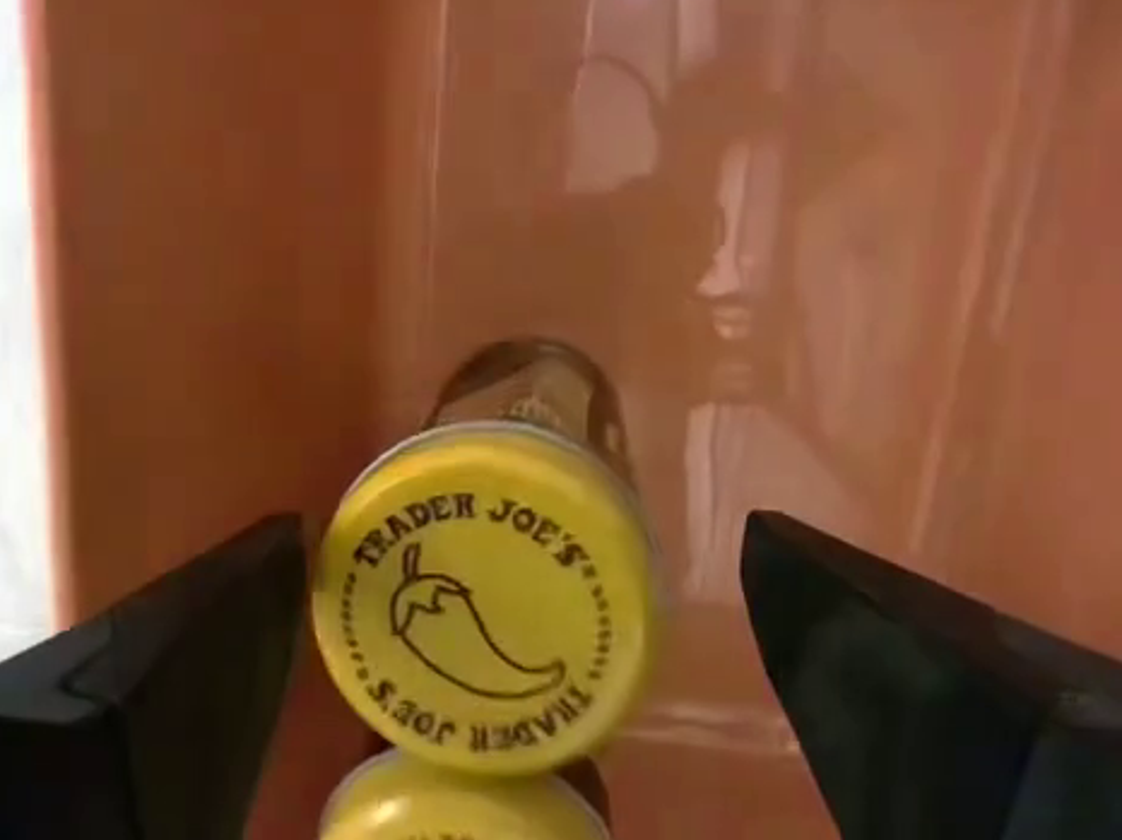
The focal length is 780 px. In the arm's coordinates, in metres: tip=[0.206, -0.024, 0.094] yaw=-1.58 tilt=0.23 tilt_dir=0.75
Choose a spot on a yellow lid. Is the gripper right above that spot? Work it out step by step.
Yellow lid: at (485, 593)
Spot straight below the gripper: (532, 552)
Gap right in the picture: about -0.005 m
Gap up in the picture: about -0.001 m
Picture right, in the arm's axes = (cos(yaw), sin(yaw)) = (cos(-1.58), sin(-1.58)) = (-0.009, -1.000)
Picture up, in the arm's axes = (-sin(yaw), cos(yaw)) = (1.000, -0.009)
Move = gap right * picture right + gap up * picture up = -0.005 * (-0.009, -1.000) + (-0.001) * (1.000, -0.009) = (-0.001, 0.005) m
Goal = tip + move = (0.206, -0.024) + (-0.001, 0.005) = (0.205, -0.019) m
Length of the move = sqrt((-0.001)^2 + 0.005^2) = 0.005 m
Lined up (within 0.02 m)? 0.005 < 0.02, so yes
